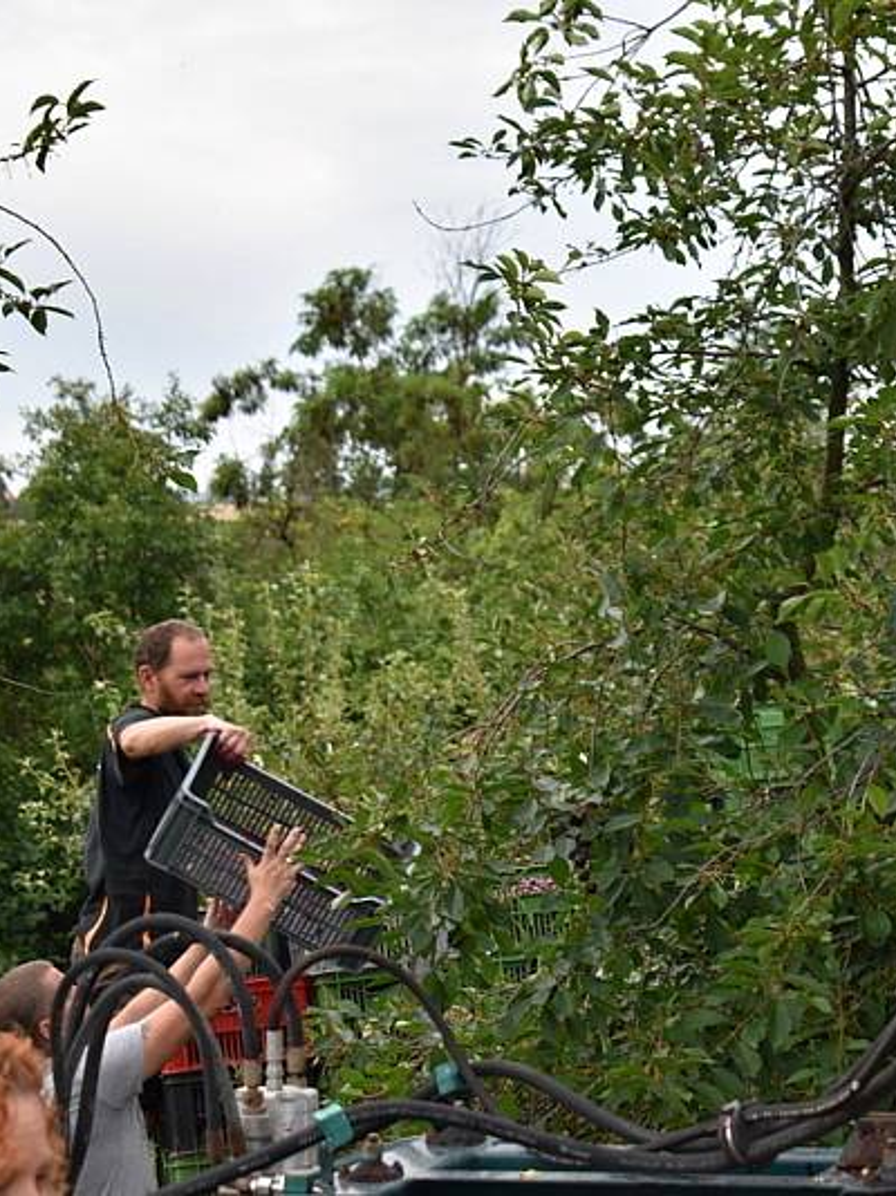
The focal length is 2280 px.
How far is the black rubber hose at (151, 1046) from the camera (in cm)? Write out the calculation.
Edges: (195, 945), (103, 1195)
Real size ≈ 31.5 cm
Size in the image = √((195 − 103)² + (1195 − 945)²) = 266 px
Distance from the camera = focal length × real size ÷ size in the image = 2280 × 31.5 ÷ 266 = 270.0 cm
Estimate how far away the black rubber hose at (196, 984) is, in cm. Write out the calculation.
Edges: (263, 906), (138, 1053)
Real size ≈ 22.4 cm
Size in the image = √((263 − 138)² + (1053 − 906)²) = 193 px
Distance from the camera = focal length × real size ÷ size in the image = 2280 × 22.4 ÷ 193 = 264.6 cm
